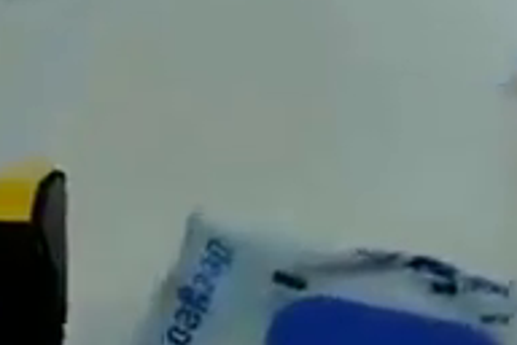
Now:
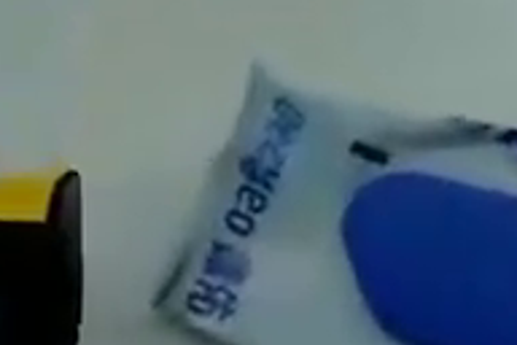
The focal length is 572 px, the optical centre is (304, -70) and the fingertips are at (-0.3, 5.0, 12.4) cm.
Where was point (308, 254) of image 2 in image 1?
out of view
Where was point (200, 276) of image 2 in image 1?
out of view
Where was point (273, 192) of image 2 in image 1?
[206, 313]
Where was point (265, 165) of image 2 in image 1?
[198, 292]
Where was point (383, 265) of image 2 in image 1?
out of view
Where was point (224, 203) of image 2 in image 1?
[166, 322]
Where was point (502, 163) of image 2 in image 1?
[409, 285]
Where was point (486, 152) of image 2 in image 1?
[394, 276]
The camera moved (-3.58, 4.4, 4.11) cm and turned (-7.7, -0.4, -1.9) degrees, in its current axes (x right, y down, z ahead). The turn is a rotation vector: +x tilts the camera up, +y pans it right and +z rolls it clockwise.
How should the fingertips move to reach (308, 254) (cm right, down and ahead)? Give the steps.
In image 1: out of view, so can't triangulate
Depth: about 18.1 cm
Right of the camera: about 0.1 cm
Down from the camera: about 11.6 cm
From the fingertips = (right, down, depth) - fingertips = (0.1, 11.6, 18.1) - (-0.3, 5.0, 12.4) = (0.4, 6.6, 5.7) cm
Would closing now pinch that exact spot? no
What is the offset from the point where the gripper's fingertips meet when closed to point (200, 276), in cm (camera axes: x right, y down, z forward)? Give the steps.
In image 1: out of view, so can't triangulate
Depth: about 15.9 cm
Right of the camera: about -3.4 cm
Down from the camera: about 11.2 cm
From the fingertips = (right, down, depth) - fingertips = (-3.4, 11.2, 15.9) - (-0.3, 5.0, 12.4) = (-3.1, 6.2, 3.5) cm
Would closing now pinch that exact spot? no
